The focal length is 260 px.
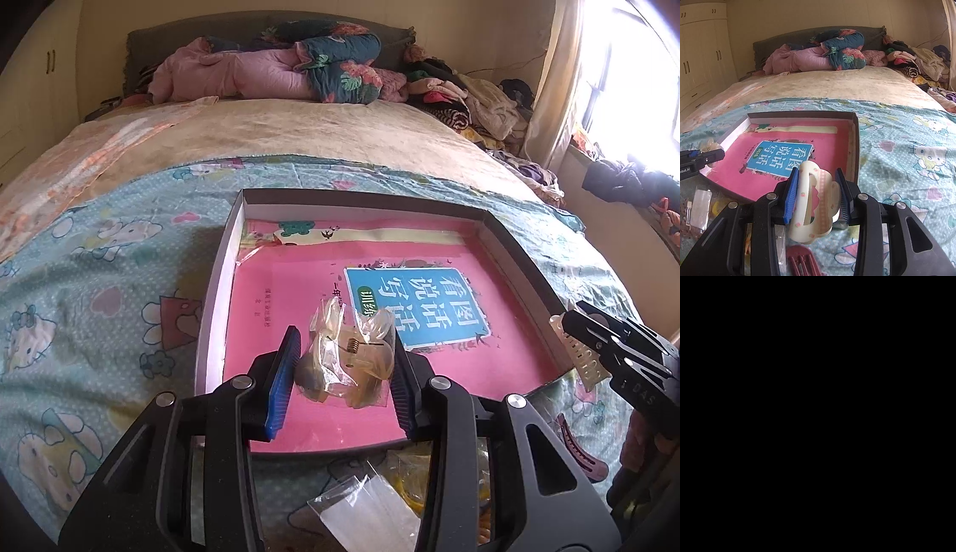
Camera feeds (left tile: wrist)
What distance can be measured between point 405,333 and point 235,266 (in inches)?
5.84

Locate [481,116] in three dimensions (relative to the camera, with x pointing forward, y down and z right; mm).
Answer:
(1283, -991, 916)

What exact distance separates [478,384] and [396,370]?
0.397ft

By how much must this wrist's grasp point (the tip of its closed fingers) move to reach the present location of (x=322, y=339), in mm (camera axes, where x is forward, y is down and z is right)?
(-28, -7, -7)

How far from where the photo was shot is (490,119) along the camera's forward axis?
1.268 m

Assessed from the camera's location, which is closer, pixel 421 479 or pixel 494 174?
pixel 421 479

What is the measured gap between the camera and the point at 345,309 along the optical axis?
197mm

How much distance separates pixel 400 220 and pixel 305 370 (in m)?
0.229

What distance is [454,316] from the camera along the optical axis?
0.209 metres

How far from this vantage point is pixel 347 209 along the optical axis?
10.79 inches

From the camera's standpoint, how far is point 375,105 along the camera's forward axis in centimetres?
104.5

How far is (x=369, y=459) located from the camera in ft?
0.392

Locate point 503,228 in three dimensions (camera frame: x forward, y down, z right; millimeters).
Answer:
(277, -51, 203)

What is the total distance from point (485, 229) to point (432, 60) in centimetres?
187.5

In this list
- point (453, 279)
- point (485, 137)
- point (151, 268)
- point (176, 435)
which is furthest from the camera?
point (485, 137)

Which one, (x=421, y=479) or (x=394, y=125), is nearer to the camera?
(x=421, y=479)

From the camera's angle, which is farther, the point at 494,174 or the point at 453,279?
the point at 494,174

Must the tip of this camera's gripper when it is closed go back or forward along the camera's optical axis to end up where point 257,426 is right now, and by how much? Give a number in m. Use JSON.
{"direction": "back", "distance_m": 0.070}

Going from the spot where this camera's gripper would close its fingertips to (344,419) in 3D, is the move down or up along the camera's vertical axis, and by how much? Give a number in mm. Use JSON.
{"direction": "down", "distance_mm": 55}

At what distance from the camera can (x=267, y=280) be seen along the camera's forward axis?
208 mm

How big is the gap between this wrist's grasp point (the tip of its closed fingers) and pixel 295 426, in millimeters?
61

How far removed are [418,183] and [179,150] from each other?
433 mm

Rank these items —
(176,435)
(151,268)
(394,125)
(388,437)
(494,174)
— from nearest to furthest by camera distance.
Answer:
(176,435), (388,437), (151,268), (494,174), (394,125)

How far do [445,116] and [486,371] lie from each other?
1.574m

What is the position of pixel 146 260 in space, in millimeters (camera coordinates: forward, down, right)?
(192, -9, -176)

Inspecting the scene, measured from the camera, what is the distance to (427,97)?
4.244ft

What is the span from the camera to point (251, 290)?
0.198 meters
